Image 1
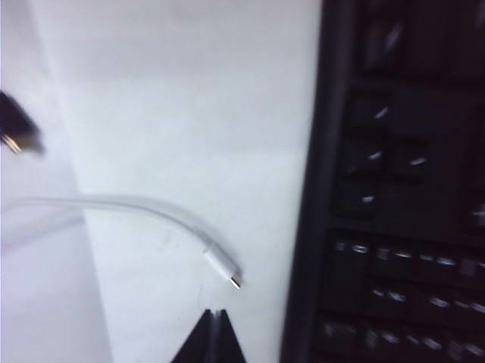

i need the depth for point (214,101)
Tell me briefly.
Approximately 6.6 inches.
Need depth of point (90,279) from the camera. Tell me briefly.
It's 6.6 inches away.
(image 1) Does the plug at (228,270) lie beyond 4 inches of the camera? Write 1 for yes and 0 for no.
1
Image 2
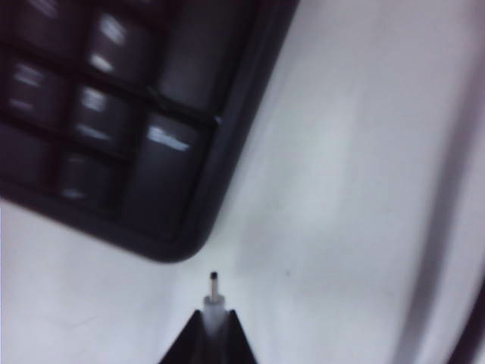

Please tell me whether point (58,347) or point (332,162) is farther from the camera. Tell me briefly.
Point (58,347) sits farther back.
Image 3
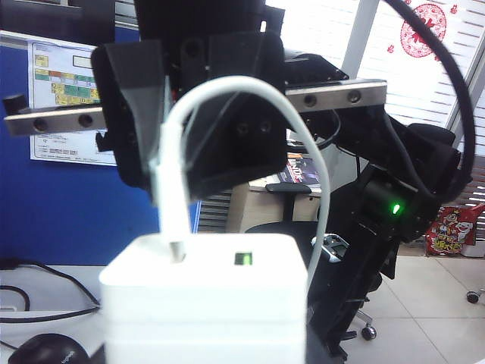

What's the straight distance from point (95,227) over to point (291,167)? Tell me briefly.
47.0 inches or so.
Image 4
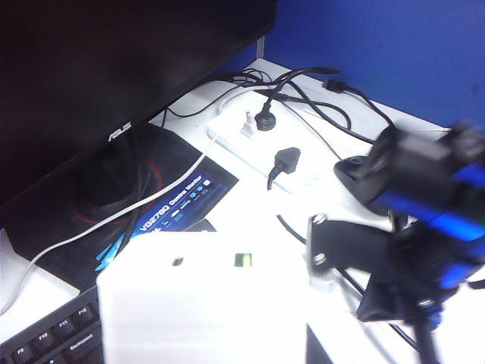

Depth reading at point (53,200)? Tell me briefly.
Approximately 17.5 inches.
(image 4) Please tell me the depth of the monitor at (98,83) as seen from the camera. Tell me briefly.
Maybe 11.9 inches.
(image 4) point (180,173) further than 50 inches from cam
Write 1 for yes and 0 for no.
0
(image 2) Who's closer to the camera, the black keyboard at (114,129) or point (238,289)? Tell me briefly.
The closer one is the black keyboard at (114,129).
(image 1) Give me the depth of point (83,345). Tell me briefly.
The camera is 6.6 inches from point (83,345).
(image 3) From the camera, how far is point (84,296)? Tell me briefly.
Roughly 26.5 inches from the viewpoint.
